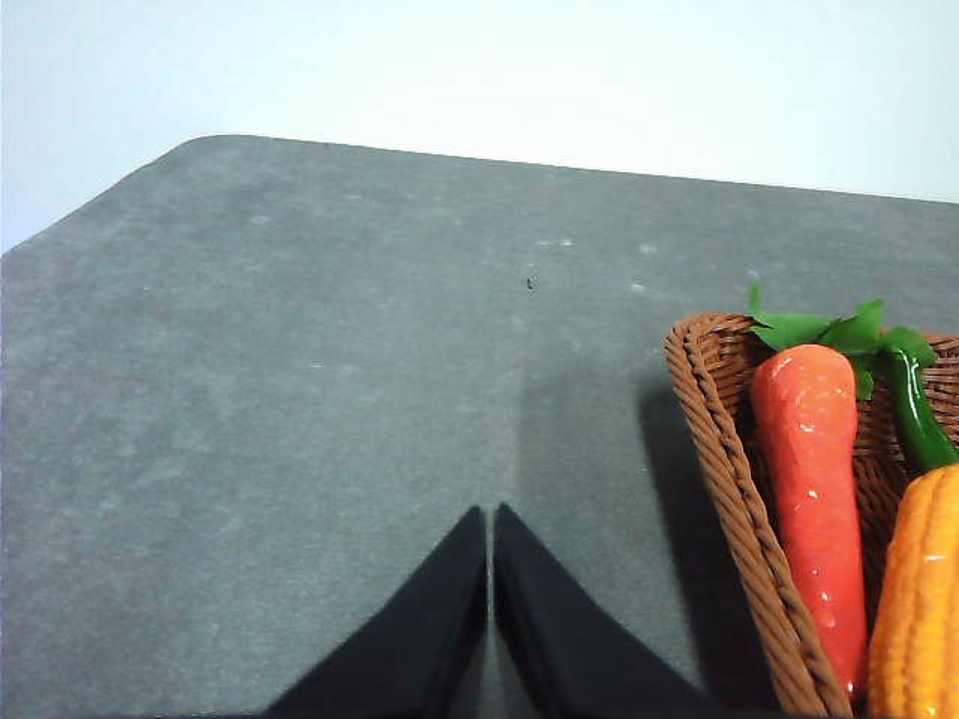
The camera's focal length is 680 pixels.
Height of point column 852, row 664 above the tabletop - 36 mm.
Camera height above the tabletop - 216 mm.
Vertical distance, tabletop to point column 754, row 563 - 61 mm.
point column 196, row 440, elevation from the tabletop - 0 mm.
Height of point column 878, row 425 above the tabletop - 31 mm.
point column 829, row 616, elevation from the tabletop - 36 mm.
